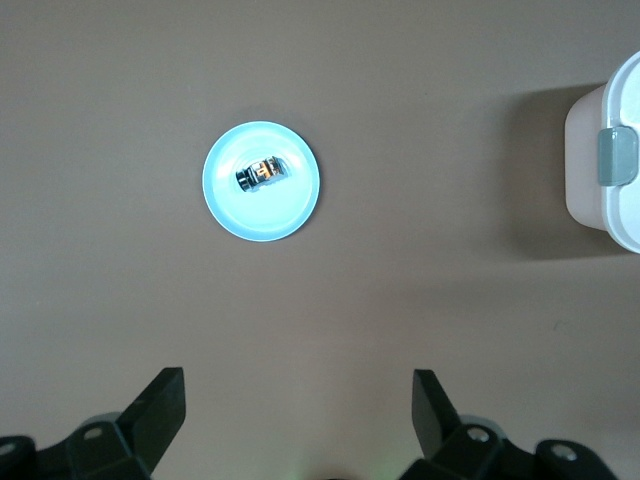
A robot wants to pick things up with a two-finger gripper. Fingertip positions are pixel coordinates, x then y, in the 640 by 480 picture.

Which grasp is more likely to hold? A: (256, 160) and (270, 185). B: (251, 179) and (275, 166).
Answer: A

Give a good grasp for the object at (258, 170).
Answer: [[253, 159], [269, 188]]

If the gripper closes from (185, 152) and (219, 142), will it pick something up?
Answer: No

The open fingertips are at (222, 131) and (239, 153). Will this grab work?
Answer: Yes

